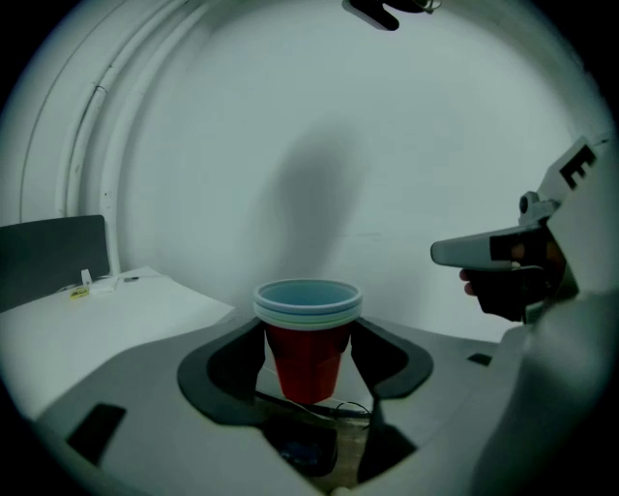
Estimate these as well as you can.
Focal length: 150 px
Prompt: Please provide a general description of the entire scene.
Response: A stack of cups, with a red one at the bottom and pale blue and green rims at the top, is positioned between the dark jaws of a gripper. A white table and a dark panel stand on the left, and part of a robotic device with a dark hand is visible on the right. A pale wall with a soft shadow and some pipes fills the background.

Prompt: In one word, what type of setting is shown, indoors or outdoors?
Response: Indoors

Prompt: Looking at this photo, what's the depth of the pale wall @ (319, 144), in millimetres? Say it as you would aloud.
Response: Three hundred fifty-five millimetres.

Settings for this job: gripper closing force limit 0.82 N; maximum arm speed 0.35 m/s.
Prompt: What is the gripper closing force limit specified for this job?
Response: The gripper closing force limit is 0.82 N.

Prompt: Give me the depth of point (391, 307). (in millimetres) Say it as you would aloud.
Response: Three hundred eighty-two millimetres.

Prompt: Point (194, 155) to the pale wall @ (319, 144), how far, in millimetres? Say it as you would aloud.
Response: Five hundred seventeen millimetres.

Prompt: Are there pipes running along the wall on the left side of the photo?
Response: Yes, pale pipes run along the wall on the left side.

